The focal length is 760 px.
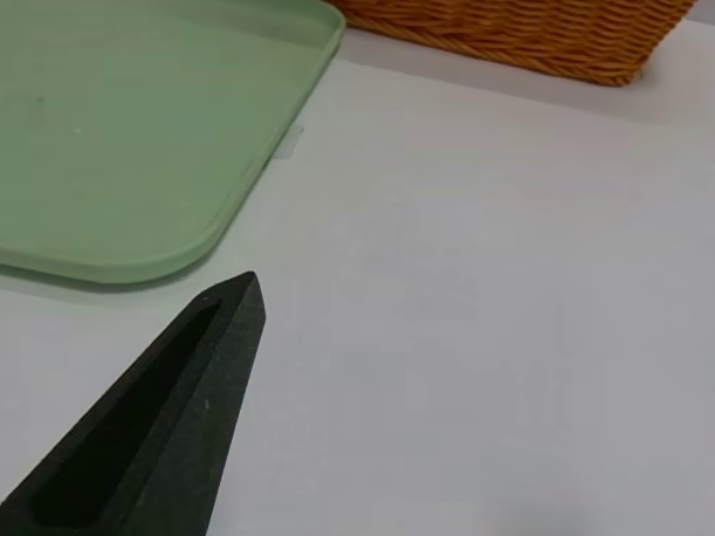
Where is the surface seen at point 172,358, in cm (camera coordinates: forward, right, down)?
(10.2, -2.3, 1.2)

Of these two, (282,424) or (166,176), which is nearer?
(282,424)

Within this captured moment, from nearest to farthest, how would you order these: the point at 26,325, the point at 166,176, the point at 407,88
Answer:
the point at 26,325 → the point at 166,176 → the point at 407,88

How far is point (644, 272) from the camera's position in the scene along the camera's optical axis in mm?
310

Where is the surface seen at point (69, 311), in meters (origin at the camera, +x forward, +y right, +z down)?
(0.267, -0.092, 0.015)

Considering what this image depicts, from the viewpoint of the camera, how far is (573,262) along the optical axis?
31.0 centimetres

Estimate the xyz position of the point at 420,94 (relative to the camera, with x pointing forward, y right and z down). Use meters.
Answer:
(0.417, 0.036, -0.093)

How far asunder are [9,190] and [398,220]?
0.147 metres

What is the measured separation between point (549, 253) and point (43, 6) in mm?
304

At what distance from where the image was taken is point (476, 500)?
21.5cm

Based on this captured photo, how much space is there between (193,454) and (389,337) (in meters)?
0.176

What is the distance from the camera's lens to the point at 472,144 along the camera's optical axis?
381mm

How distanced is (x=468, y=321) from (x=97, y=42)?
0.256 meters

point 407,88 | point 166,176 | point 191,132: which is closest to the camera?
point 166,176

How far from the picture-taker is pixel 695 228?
34.0 centimetres

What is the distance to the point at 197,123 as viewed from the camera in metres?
0.367

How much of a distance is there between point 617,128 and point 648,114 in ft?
0.112

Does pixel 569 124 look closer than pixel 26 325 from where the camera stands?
No

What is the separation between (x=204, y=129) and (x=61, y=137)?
5.8 centimetres

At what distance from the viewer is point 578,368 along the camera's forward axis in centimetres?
26.1

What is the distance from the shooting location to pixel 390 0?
1.495ft

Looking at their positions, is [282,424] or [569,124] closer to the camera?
[282,424]

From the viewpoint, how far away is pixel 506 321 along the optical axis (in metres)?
0.279
